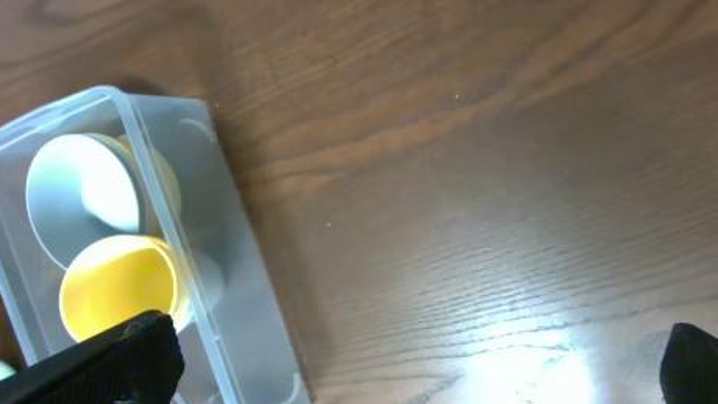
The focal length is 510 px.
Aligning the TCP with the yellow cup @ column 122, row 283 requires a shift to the left.
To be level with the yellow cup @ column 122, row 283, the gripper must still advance 224 mm.
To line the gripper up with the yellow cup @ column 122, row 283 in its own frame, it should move 211 mm left and 151 mm down.
